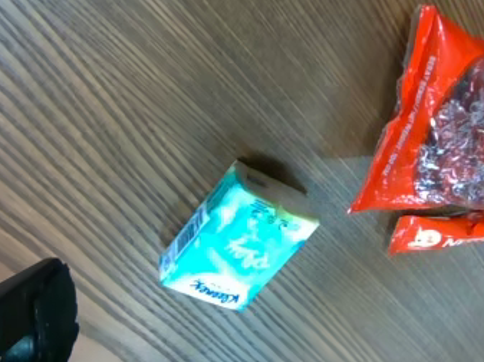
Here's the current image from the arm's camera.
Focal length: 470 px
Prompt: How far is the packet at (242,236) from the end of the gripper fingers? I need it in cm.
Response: 14 centimeters.

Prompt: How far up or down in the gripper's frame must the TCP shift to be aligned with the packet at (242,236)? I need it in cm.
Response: Down 8 centimeters.

